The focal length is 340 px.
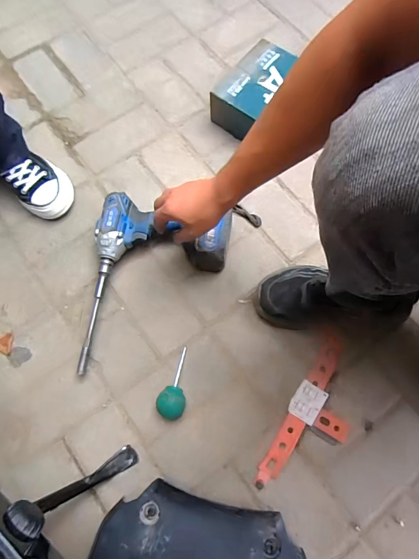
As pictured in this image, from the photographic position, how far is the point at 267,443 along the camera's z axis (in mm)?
545

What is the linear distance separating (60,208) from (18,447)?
427 millimetres

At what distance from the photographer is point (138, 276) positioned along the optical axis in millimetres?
641

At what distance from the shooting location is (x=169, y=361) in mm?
598

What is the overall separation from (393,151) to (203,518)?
1.649ft

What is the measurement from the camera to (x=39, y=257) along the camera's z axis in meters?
0.664

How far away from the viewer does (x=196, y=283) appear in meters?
0.636

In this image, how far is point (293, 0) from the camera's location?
0.865 metres

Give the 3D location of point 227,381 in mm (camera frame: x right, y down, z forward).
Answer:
(31, 177, 585)

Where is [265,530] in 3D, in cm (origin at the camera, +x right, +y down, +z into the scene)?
(7.9, 35.4, 46.2)

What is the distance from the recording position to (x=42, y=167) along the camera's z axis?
67.8 centimetres

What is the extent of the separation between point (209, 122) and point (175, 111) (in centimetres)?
8.2

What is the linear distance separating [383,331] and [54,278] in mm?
600

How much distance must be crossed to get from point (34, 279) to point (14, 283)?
3.6 centimetres

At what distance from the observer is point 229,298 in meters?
0.629

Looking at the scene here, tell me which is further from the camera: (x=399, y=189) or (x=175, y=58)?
(x=175, y=58)

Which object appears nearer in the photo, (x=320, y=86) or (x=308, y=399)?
(x=320, y=86)

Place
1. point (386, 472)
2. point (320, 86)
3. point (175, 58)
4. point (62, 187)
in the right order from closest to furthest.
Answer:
point (320, 86), point (386, 472), point (62, 187), point (175, 58)

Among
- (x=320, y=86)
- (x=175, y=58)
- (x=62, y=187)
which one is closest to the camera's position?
(x=320, y=86)

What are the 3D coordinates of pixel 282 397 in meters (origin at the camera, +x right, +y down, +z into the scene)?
(0.123, 0.201, 0.568)

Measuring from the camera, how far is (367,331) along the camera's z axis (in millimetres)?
577

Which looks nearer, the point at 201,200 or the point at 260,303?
the point at 201,200

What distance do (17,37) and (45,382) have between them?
2.634 feet
